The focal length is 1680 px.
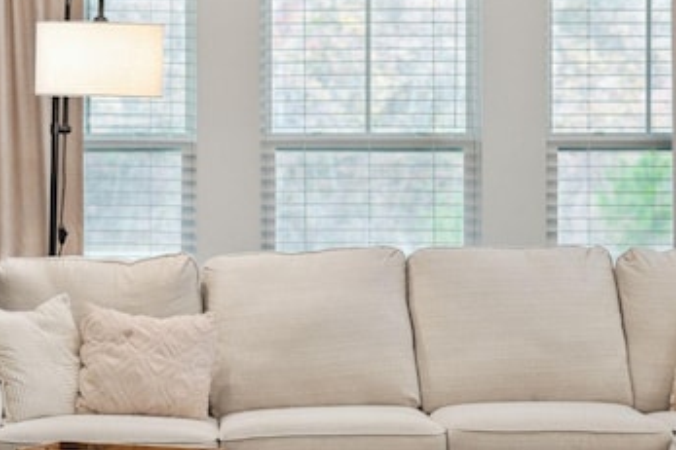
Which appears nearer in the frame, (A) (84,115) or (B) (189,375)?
(B) (189,375)

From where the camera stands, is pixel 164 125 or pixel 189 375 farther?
pixel 164 125

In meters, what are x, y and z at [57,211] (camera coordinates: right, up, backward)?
(-0.97, 0.05, -5.85)

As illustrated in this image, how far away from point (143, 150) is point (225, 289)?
932 mm

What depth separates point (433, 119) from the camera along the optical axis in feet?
19.5

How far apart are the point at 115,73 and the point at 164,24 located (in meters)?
0.71

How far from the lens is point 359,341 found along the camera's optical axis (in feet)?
16.9

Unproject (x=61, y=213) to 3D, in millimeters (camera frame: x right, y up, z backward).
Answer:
(-953, 40, -5824)

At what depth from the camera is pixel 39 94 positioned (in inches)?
214

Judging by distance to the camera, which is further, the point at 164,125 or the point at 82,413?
the point at 164,125

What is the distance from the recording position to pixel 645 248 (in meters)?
5.67

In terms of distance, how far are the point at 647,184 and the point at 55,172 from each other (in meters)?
2.08

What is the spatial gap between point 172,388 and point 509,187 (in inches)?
64.1

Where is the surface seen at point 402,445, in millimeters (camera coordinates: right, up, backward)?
(178, -608, -4633)

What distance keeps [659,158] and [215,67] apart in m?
1.62

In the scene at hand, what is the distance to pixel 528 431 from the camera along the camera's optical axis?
466cm

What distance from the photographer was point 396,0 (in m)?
5.93

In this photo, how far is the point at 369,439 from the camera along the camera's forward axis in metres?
4.63

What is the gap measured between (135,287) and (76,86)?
0.66 metres

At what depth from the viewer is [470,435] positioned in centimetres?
467

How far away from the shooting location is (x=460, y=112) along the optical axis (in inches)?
235
